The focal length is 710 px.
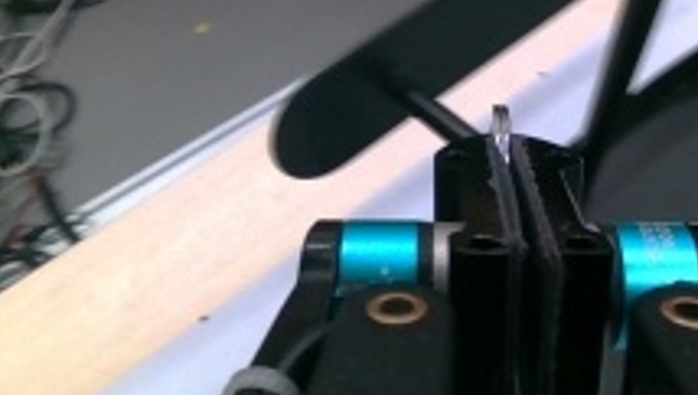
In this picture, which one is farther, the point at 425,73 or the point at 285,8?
the point at 285,8

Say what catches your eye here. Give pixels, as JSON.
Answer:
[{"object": "small metal ring", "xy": [500, 132]}]

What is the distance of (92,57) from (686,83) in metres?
1.20

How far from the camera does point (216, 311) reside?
313mm

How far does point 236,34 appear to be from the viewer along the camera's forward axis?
51.36 inches

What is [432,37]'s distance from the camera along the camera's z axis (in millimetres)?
129

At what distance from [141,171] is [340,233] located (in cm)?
114.0

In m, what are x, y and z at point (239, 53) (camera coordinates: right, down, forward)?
(-0.190, -0.256, 1.280)

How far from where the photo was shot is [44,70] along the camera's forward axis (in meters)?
1.32

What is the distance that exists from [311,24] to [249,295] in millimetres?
1038

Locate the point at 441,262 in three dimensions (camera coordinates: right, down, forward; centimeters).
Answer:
(1.1, 0.8, 8.4)

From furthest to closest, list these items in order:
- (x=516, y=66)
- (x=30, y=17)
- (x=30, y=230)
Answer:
(x=30, y=17)
(x=30, y=230)
(x=516, y=66)

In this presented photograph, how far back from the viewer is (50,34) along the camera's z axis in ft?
4.46

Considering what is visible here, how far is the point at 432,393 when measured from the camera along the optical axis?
60mm

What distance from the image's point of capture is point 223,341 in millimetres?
306

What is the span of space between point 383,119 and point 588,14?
278 mm

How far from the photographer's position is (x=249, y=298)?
314 millimetres

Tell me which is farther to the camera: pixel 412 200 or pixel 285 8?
pixel 285 8
